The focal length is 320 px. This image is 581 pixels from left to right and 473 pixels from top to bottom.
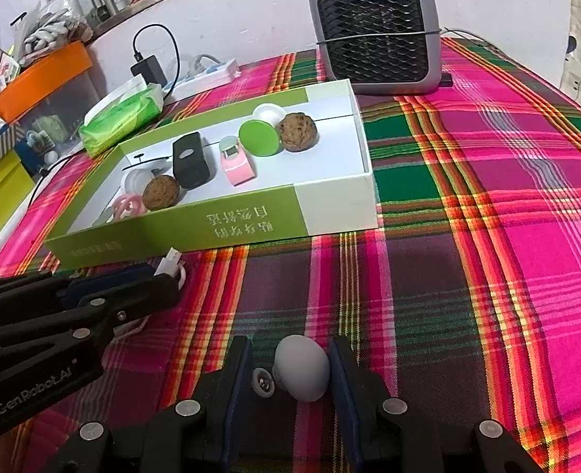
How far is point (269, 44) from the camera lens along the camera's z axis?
1.783 feet

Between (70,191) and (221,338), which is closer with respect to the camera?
(221,338)

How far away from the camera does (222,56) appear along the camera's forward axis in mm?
569

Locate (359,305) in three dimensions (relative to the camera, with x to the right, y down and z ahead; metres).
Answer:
(0.031, 0.030, 0.139)

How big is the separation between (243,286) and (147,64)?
0.491 meters

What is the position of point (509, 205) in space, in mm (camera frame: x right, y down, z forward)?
(126, -21, 155)

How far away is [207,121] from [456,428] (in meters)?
0.289

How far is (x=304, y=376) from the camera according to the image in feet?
0.334

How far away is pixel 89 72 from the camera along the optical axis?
0.600 metres

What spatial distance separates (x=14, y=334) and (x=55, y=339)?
0.75 inches

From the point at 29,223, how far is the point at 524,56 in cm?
89.5

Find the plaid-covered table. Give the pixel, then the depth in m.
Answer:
(526, 281), 0.121 m

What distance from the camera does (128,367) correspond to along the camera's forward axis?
144 mm

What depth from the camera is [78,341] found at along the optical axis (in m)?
0.092

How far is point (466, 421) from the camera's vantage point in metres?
0.090

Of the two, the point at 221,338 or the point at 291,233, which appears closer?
the point at 221,338

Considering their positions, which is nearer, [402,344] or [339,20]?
[402,344]

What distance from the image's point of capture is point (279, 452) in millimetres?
101
